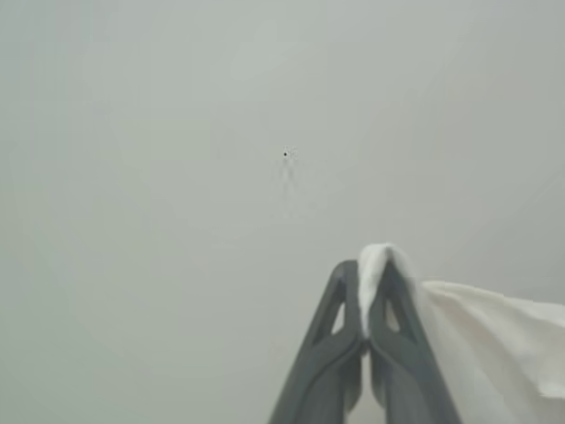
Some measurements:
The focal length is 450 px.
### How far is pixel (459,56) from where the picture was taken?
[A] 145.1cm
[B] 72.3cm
B

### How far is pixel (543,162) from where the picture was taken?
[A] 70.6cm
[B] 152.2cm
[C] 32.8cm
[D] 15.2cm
A

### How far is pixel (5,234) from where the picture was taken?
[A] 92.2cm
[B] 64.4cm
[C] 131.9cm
B

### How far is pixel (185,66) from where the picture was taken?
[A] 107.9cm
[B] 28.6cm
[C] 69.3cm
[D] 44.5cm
C

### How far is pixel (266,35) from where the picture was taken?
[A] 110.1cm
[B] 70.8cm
B

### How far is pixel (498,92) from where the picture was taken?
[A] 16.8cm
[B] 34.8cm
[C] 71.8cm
C

